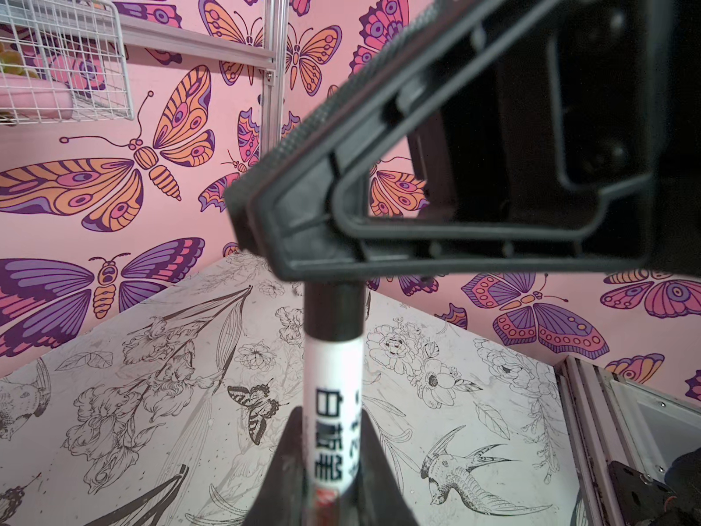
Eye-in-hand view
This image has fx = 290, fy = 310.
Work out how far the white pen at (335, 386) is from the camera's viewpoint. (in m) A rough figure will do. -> 0.06 m
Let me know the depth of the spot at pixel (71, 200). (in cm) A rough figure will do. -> 38 cm
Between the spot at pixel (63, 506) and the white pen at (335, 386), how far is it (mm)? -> 398 mm
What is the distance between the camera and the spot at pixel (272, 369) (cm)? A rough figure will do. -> 45 cm
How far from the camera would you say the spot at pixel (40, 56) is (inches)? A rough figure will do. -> 12 in
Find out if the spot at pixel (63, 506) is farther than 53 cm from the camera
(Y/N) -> N
